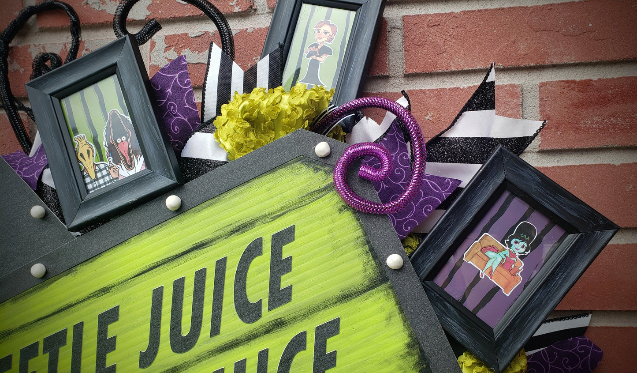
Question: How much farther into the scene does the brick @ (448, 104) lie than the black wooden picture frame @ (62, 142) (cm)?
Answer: 8.0

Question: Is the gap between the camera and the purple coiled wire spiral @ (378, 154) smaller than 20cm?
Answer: No.

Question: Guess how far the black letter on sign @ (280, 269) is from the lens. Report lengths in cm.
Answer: 33.5

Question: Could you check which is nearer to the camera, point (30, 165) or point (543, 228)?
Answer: point (543, 228)

